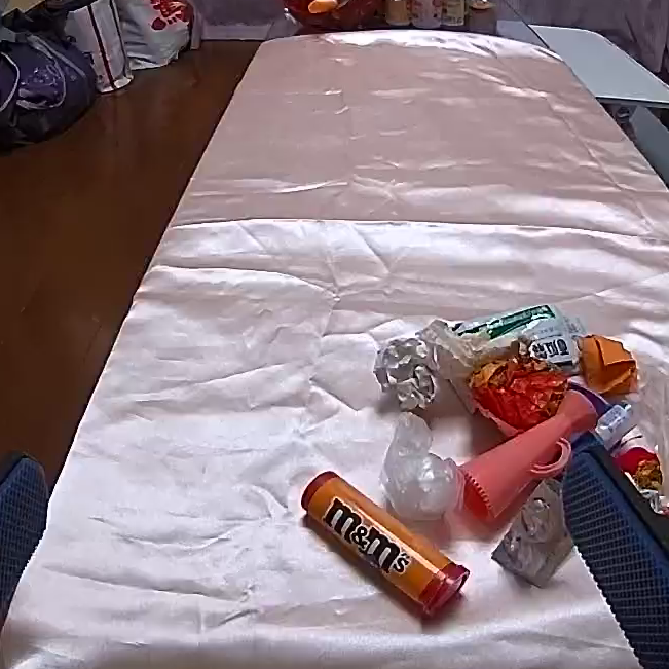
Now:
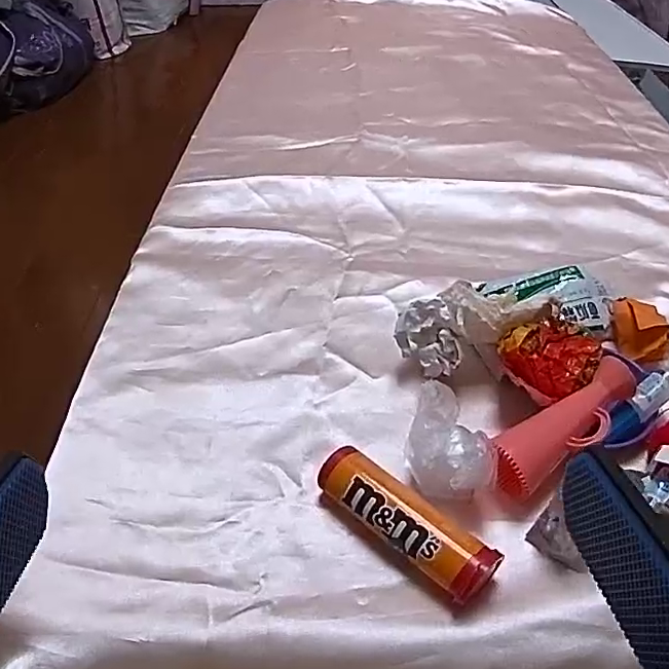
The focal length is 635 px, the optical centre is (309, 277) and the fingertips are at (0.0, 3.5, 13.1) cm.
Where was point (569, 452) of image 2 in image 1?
[533, 478]
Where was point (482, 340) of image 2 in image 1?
[455, 375]
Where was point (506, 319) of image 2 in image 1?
[477, 356]
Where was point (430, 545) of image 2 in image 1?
[401, 560]
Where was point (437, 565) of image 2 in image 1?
[407, 579]
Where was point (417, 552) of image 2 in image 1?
[389, 567]
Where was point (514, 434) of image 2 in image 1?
[481, 461]
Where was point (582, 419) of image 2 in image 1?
[545, 448]
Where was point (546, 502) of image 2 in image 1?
[510, 523]
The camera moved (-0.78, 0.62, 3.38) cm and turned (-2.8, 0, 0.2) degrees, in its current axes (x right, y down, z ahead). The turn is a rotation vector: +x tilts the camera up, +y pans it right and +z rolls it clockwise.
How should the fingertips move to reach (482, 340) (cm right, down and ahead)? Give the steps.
Match in image 1: (455, 375)
Lens distortion: small
With the camera's turn undone = (455, 375) rotated by (2.8, 0, -0.2) degrees = (454, 343)
Disparity in x = 454 − 482 = -28 px
Pixels from centre = 454 − 309 = 145 px
Depth = (focal length × move right − pixels from centre × move ahead) / disparity = (635 × (-0.78) − 145 × 3.38) / (-28) = (-495.3 − 490.1) / (-28) = -985.4 / (-28) = 35.2 cm
Right of the camera ≈ 9.9 cm
Down from the camera ≈ 3.6 cm
Offset = (right, down, depth) − fingertips = (9.9, 3.6, 35.2) − (0.0, 3.5, 13.1) = (9.9, 0.1, 22.1) cm
Is that point where the fingertips would close? no
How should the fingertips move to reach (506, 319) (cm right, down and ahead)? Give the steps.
Match in image 1: (477, 356)
Lens distortion: small
With the camera's turn undone = (477, 356) rotated by (2.8, 0, -0.2) degrees = (476, 324)
Disparity in x = 476 − 506 = -30 px
Pixels from centre = 476 − 309 = 167 px
Depth = (focal length × move right − pixels from centre × move ahead) / disparity = (635 × (-0.78) − 167 × 3.38) / (-30) = (-495.3 − 564.46) / (-30) = -1059.76 / (-30) = 35.3 cm
Right of the camera ≈ 11.3 cm
Down from the camera ≈ 2.4 cm
Offset = (right, down, depth) − fingertips = (11.3, 2.4, 35.3) − (0.0, 3.5, 13.1) = (11.3, -1.1, 22.2) cm
Is that point where the fingertips would close? no
